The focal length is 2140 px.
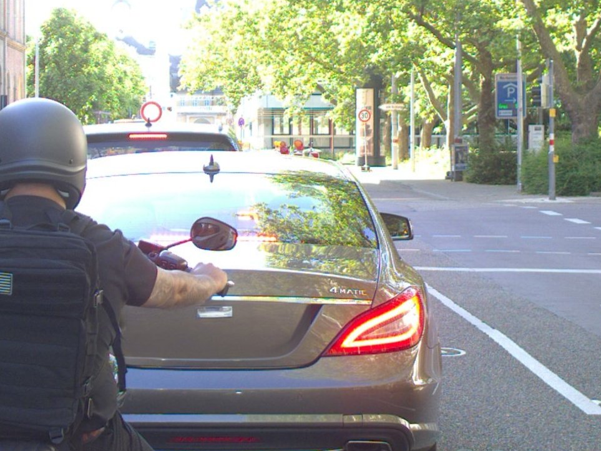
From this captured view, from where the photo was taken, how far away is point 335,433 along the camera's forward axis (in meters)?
7.95

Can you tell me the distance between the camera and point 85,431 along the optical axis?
491cm

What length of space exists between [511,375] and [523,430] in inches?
100

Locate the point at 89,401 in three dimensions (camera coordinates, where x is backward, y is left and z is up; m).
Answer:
(-4.93, 0.49, -0.40)

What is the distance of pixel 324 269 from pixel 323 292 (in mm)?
86

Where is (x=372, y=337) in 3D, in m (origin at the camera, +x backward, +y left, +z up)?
(-8.02, -0.27, -0.42)

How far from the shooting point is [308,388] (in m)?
7.99

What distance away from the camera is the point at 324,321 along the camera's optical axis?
805 centimetres

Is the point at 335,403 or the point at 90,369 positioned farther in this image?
the point at 335,403

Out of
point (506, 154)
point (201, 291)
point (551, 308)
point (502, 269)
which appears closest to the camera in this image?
point (201, 291)

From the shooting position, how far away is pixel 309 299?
8.06 metres

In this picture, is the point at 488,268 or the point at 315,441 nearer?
the point at 315,441

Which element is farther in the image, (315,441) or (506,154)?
(506,154)

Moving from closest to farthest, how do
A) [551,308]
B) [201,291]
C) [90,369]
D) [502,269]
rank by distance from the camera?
1. [90,369]
2. [201,291]
3. [551,308]
4. [502,269]

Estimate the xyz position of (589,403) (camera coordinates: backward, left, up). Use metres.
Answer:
(-12.43, -1.67, -1.02)

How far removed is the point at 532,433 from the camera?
36.2 feet

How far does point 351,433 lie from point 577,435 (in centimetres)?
335

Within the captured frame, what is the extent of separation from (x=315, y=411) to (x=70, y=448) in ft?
10.2

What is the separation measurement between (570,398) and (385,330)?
4770 millimetres

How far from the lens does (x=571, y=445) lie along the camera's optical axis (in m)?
10.7

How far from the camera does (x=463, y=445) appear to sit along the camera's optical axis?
999cm

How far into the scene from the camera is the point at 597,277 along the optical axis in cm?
2411

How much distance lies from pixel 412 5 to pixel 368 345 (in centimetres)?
6487
